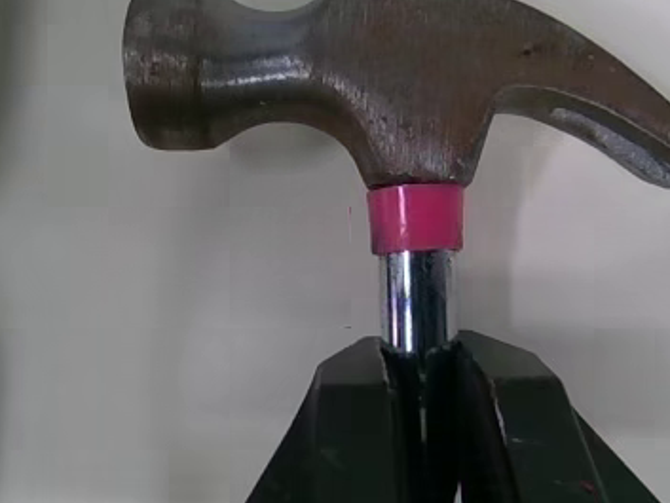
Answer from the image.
A straight line from the spot at pixel x=255, y=367 to the hammer near x=409, y=61 would be 0.047 m long.
The distance of the spot at pixel x=505, y=281 from the spot at pixel x=230, y=361 is about 0.041 m.
The camera is separated from the hammer near x=409, y=61 by 0.092 m.
Comparing how far the spot at pixel x=513, y=422 and the spot at pixel x=255, y=367 are from the camera, the farther is the spot at pixel x=255, y=367.
The camera depth at the spot at pixel x=505, y=281 is 0.107 m.
From the spot at pixel x=0, y=477 to the spot at pixel x=490, y=247 it is 0.078 m.
The distance from the camera to the spot at pixel x=0, y=477 is 0.106 m.
The real-world distance between the spot at pixel x=152, y=35 and the spot at pixel x=513, y=422 is approximately 0.061 m.
